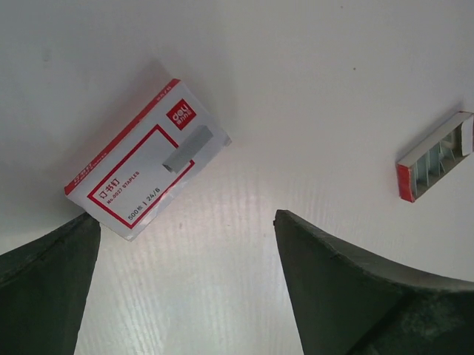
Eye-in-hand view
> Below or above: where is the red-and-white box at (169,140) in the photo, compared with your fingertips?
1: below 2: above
2: above
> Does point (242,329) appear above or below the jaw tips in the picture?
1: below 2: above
1: below
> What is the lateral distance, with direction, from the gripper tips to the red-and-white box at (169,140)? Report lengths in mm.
7 millimetres to the left.
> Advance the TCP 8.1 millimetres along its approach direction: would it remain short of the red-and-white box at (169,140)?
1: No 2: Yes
2: Yes
